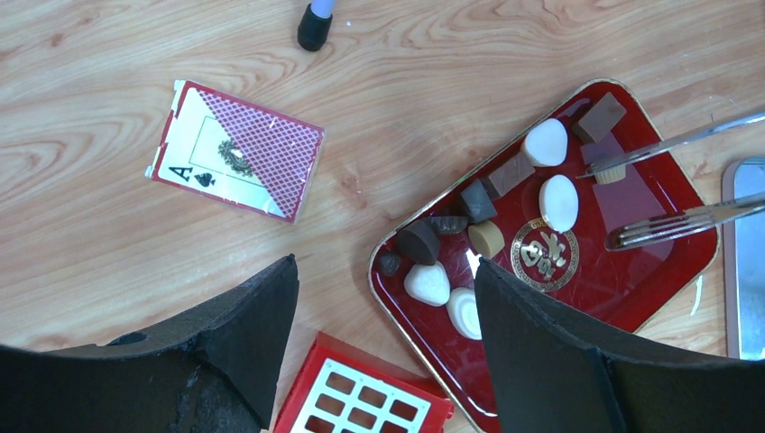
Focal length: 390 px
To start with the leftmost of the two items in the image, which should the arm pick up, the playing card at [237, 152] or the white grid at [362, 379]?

the playing card

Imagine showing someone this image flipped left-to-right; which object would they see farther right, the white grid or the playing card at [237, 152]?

the playing card

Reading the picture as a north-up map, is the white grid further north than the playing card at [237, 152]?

no

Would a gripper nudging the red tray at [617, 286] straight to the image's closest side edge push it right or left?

right

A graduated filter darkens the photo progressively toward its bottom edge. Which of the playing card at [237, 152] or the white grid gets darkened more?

the white grid

